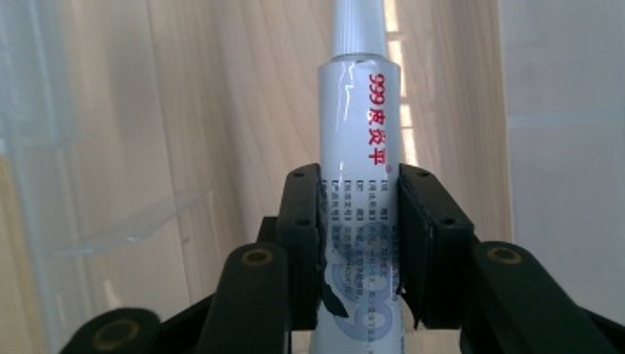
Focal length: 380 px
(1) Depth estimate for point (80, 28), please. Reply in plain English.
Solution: Around 7.0 inches.
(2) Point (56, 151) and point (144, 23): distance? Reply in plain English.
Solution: Somewhere around 2.9 inches.
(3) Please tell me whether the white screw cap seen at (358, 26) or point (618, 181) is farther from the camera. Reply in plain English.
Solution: Point (618, 181) is farther.
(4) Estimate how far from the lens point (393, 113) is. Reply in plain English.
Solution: Around 3.9 inches.
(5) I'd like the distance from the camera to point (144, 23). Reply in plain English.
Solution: Its depth is about 7.1 inches.
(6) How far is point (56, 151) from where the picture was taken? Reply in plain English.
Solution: Around 7.2 inches.
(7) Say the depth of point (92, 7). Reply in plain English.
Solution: Roughly 7.0 inches.
